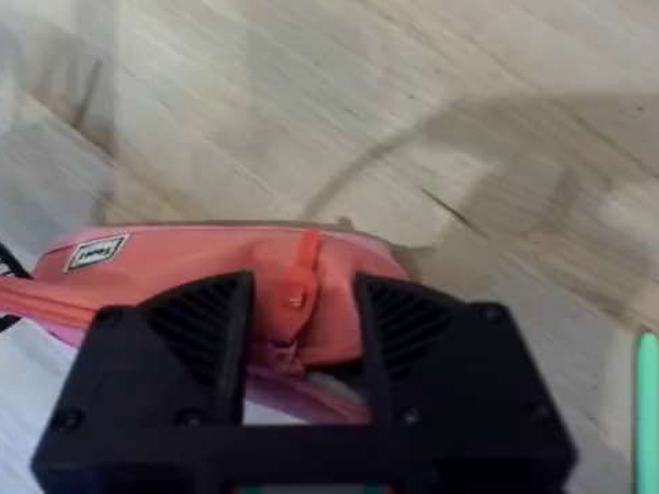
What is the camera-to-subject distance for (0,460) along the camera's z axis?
36.5cm

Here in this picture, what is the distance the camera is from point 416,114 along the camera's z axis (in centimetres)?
25.1

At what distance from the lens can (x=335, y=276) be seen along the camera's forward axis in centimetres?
21.7

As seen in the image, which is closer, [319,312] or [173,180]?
[319,312]

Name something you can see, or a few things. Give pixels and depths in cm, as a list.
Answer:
- pen (645, 409): 24.2 cm

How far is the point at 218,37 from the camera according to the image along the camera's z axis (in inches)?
10.57

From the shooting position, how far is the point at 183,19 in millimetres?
272

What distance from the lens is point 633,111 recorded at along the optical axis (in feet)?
0.751

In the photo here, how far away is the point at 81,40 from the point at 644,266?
324 mm

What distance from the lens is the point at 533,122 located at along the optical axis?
0.239 meters

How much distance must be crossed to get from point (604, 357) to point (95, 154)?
0.300 metres

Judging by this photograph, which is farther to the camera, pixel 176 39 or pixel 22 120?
pixel 22 120

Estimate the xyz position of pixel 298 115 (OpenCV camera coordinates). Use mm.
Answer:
(-17, -70, 265)

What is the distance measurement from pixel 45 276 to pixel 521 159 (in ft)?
0.829

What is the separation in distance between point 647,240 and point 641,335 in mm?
44

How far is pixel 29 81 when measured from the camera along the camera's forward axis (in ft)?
0.993

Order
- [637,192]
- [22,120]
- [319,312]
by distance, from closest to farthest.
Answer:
[319,312] < [637,192] < [22,120]

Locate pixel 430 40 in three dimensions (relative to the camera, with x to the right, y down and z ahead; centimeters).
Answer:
(4.8, -9.9, 24.3)
